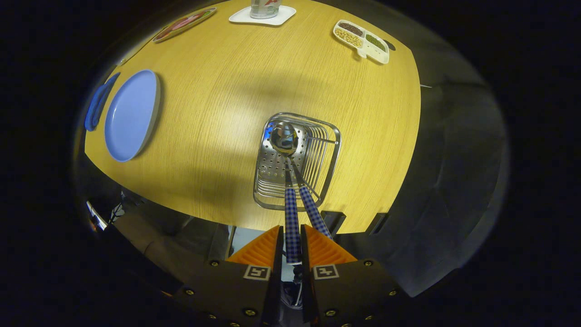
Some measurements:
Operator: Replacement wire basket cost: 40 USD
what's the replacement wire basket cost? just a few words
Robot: 40 USD
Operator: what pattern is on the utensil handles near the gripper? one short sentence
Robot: The handles have a blue and white checked pattern.
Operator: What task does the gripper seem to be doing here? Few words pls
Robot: handling utensils at a wire rack
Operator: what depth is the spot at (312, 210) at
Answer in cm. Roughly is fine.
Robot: 15
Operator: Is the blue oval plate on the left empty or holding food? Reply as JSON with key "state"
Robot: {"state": "empty"}
